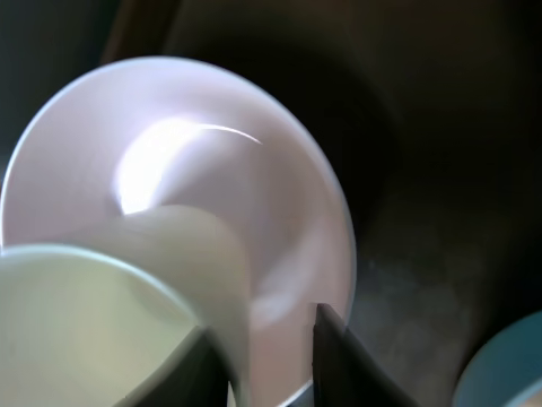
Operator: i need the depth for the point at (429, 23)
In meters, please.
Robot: The camera is separated from the point at (429, 23) by 0.130 m.
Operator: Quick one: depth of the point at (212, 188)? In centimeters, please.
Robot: The estimated depth of the point at (212, 188) from the camera is 15.1 cm.
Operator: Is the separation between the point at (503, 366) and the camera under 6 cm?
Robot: No.
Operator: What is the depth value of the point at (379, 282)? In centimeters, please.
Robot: From the lens, the point at (379, 282) is about 14.8 cm away.
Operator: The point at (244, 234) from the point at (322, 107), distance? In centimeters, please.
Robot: The actual distance between the point at (244, 234) and the point at (322, 107) is close to 5.9 cm.
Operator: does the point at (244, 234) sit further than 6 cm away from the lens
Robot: Yes.
